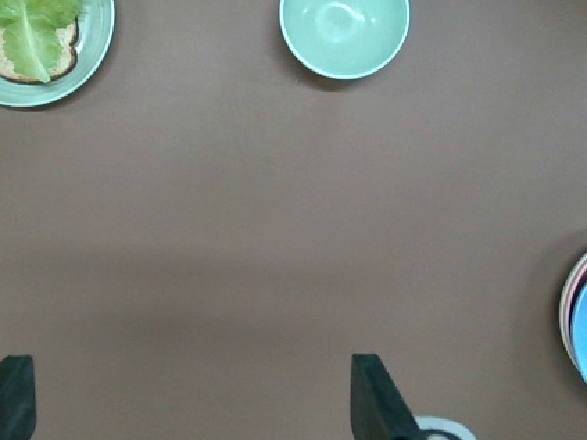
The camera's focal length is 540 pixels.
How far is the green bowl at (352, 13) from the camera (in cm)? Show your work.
Real size ≈ 13.4 cm
Edges: (279, 13), (408, 13)
Size in the image = 408 - 279 = 129 px
Distance from the camera = focal length · real size / size in the image = 540 · 13.4 / 129 = 56.1 cm
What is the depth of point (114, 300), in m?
0.604
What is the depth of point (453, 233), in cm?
60.9
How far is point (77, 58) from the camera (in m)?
0.587
